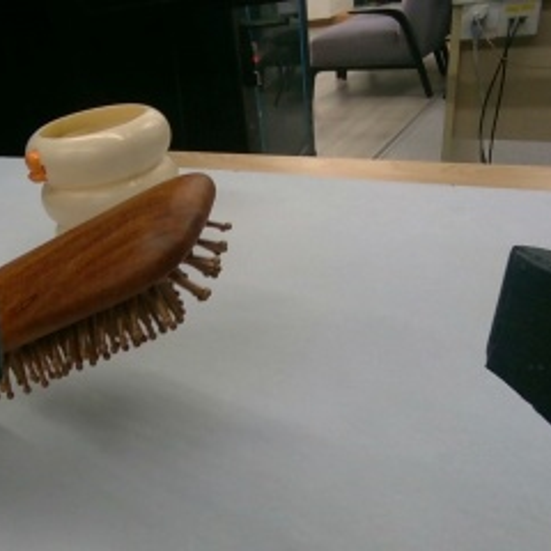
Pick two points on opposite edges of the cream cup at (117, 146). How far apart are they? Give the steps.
Physical size ≈ 9.4 cm
Endpoints: (42, 184), (165, 123)
Size in the image = sqrt((165 - 42)^2 + (184 - 123)^2) = 137 px
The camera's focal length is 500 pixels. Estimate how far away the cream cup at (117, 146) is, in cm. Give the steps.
Distance = focal length * physical size / size in the image = 500 * 9.4 / 137 = 34.3 cm
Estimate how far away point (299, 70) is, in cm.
206.9
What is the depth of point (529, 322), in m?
0.084
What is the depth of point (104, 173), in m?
0.325
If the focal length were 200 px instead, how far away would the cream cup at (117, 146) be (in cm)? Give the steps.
Distance = focal length * physical size / size in the image = 200 * 9.4 / 137 = 13.7 cm
